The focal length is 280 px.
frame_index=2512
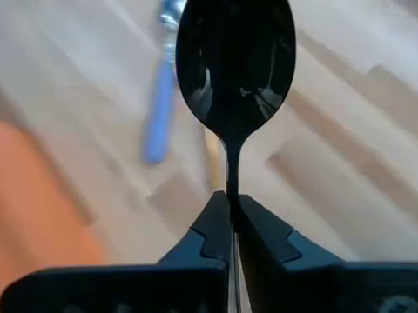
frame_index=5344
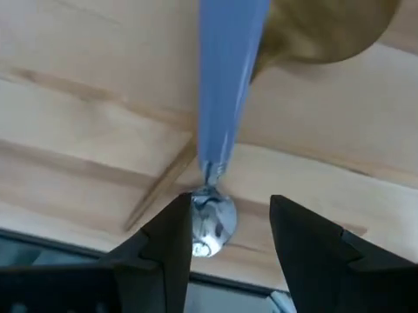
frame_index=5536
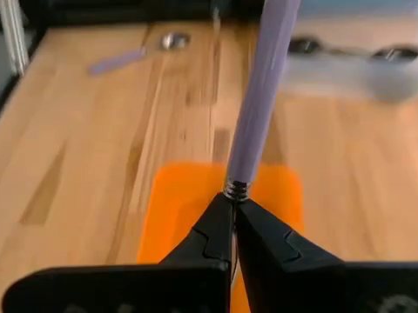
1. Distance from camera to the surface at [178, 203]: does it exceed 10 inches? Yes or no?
yes
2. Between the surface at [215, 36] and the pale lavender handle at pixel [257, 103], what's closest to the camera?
pale lavender handle at pixel [257, 103]
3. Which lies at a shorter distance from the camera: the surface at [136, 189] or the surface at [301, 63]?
surface at [136, 189]
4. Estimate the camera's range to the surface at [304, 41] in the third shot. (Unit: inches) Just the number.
15.7
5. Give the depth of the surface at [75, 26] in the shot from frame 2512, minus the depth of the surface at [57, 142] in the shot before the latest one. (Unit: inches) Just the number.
5.6
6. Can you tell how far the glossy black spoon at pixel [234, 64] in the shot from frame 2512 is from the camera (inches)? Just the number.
3.8
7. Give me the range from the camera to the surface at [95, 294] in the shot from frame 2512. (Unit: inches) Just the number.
1.4
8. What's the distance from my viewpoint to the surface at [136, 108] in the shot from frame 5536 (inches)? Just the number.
15.2
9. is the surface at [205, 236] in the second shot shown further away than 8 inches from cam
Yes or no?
no
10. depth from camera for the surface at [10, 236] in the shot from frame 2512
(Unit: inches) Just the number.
10.1
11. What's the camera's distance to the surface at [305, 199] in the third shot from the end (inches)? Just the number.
8.2
